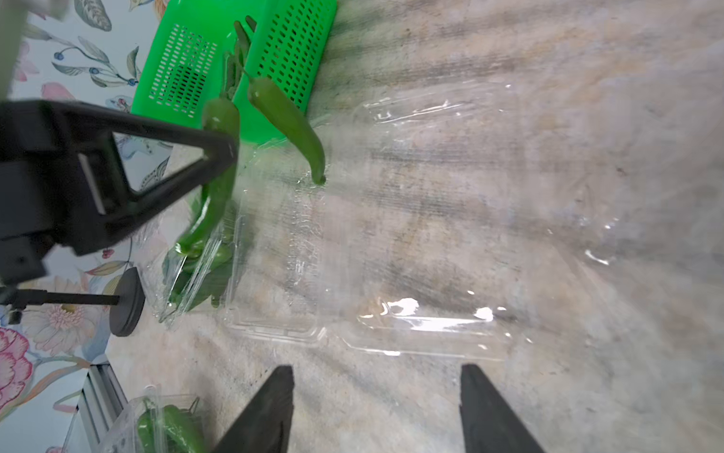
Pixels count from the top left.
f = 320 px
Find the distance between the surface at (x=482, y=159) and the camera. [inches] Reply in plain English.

9.1 in, roughly.

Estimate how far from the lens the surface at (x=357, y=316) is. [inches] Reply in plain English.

I'd say 10.9 in.

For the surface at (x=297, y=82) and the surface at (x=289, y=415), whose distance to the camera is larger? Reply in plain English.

That would be the surface at (x=297, y=82).

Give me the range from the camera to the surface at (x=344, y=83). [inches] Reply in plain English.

Roughly 13.8 in.

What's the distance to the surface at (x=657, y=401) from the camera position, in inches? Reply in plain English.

It's 6.0 in away.

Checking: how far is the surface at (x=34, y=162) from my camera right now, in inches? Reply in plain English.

It's about 5.1 in away.

